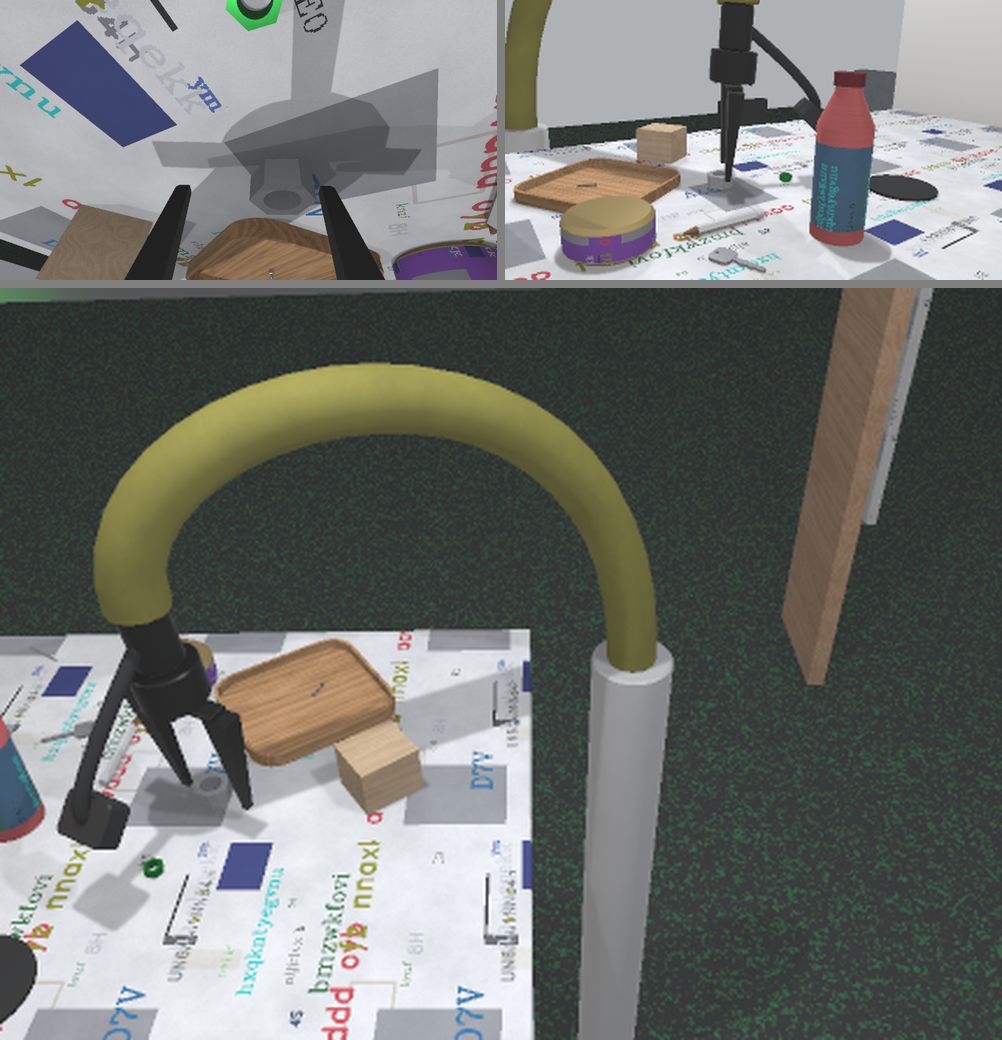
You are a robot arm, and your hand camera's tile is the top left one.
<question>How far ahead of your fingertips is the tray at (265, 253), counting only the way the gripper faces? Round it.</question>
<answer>2 cm</answer>
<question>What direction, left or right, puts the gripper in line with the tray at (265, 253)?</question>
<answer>Right</answer>
